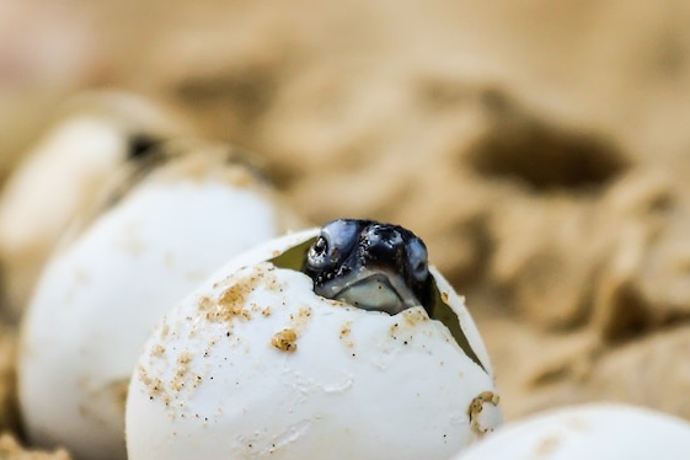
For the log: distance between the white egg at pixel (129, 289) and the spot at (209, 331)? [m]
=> about 0.034 m
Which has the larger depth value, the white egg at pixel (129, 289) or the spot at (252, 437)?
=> the white egg at pixel (129, 289)
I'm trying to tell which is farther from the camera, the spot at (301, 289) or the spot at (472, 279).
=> the spot at (472, 279)
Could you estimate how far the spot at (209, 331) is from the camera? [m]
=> about 0.165 m
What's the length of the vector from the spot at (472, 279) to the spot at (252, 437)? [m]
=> about 0.107 m
